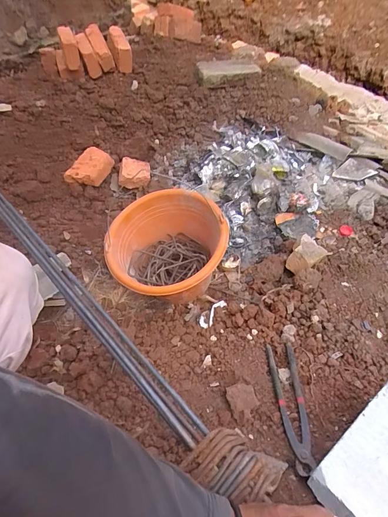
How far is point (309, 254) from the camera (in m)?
0.755
